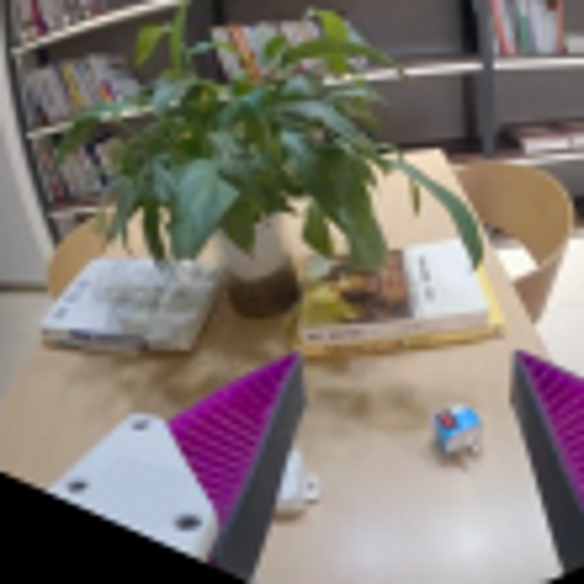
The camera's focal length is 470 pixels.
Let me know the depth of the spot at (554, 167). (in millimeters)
About 1933mm.
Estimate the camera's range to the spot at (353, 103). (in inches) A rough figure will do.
About 21in.
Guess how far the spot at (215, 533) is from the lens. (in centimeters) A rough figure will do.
About 8cm.
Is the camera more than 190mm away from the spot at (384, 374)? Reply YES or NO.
YES.
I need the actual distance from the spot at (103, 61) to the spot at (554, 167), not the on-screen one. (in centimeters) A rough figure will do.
About 219cm.
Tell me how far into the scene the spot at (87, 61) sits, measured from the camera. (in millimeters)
About 1746mm.
